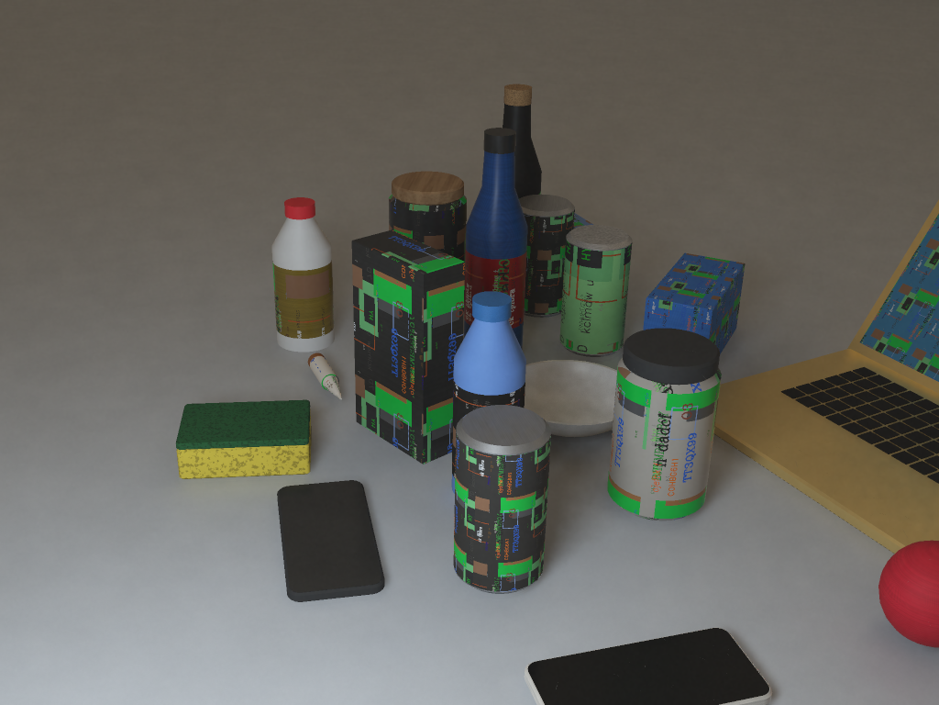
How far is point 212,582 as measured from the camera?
0.822 m

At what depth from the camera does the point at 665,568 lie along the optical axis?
0.849 metres

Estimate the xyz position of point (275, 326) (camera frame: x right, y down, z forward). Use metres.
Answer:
(-0.207, -0.028, 1.222)

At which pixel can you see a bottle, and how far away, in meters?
(497, 232), 1.084 meters

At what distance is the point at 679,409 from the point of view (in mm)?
855

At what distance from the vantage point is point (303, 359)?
1152mm

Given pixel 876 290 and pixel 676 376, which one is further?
pixel 876 290

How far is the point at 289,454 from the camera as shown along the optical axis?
0.944 metres

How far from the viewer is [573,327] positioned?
116.1 centimetres

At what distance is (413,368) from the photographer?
3.099 feet

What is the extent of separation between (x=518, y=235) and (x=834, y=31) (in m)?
2.138

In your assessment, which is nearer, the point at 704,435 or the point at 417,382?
the point at 704,435

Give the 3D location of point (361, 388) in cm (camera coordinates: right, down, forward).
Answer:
(-9.6, 3.2, 101.4)

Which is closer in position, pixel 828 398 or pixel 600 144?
pixel 828 398

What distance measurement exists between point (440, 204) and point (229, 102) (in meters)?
1.026

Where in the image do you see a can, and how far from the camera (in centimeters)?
[595, 290], 113.4 centimeters

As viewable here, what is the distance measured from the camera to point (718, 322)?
113.5 centimetres

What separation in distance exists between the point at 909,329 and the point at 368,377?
0.542 meters

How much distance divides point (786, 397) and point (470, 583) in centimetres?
41.1
